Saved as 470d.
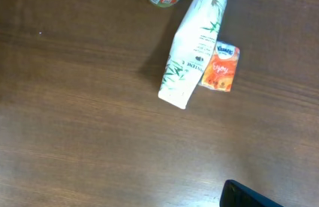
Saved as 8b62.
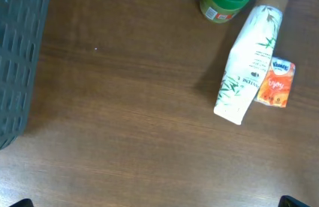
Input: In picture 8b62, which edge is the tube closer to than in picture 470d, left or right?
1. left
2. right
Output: 2
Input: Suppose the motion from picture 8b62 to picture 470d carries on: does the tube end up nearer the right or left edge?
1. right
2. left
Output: 2
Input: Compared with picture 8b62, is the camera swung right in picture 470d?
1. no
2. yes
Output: 2
